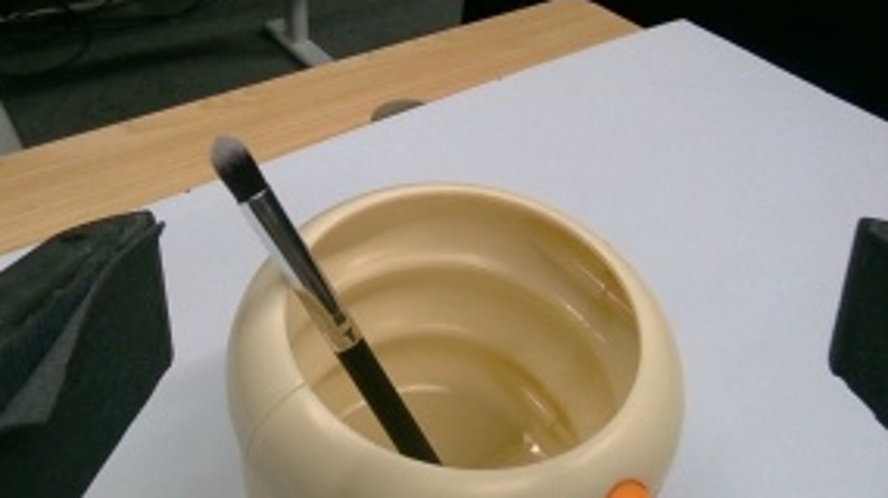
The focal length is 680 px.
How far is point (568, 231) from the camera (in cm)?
17.3
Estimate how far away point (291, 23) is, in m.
1.732
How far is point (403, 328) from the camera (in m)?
0.209
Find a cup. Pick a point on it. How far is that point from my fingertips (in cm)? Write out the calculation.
Where the fingertips would meet: pixel (488, 251), depth ≈ 11.4 cm
Cup: pixel (456, 378), depth ≈ 22.5 cm
Ahead = object depth − fingertip depth = 22.5 − 11.4 = 11.1 cm
Right of the fingertips ≈ -0.1 cm
Down from the fingertips ≈ 5.0 cm
Distance = √(ahead² + right² + down²) = √(11.1² + (-0.1)² + 5.0²) = 12.2 cm
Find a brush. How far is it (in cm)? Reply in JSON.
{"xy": [316, 291], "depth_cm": 12.9}
